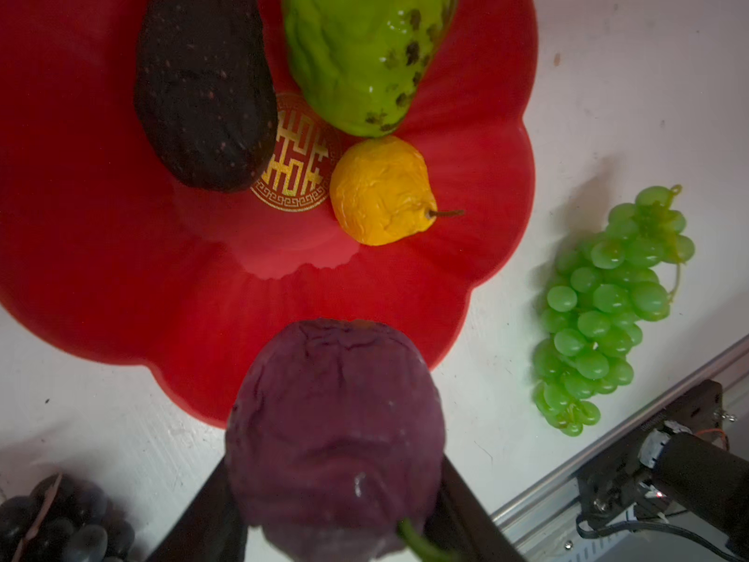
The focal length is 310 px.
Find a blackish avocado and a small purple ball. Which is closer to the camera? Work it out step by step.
Blackish avocado: pixel (206, 92), depth ≈ 11.5 cm
Small purple ball: pixel (334, 428), depth ≈ 6.6 cm
Depths: 6.6 < 11.5
Closer: small purple ball
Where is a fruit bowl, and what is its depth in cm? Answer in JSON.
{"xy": [75, 243], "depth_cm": 13.0}
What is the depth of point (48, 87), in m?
0.123
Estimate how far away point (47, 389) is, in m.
0.165
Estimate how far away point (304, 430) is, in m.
0.066
